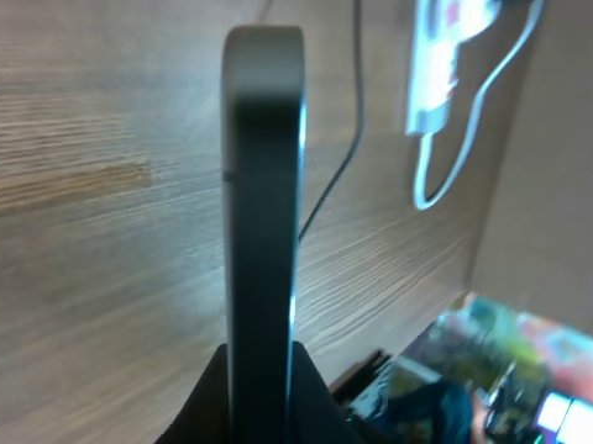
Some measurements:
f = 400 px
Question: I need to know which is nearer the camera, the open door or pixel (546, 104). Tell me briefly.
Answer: The camera can't see the open door from here.

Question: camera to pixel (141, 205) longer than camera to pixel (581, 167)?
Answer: No

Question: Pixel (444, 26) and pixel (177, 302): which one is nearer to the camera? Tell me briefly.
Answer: It's pixel (177, 302).

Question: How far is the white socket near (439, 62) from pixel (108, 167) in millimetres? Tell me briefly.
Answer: Around 355 mm.

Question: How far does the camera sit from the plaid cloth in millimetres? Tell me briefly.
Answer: I can't answer that: there isn't a plaid cloth in the photo.

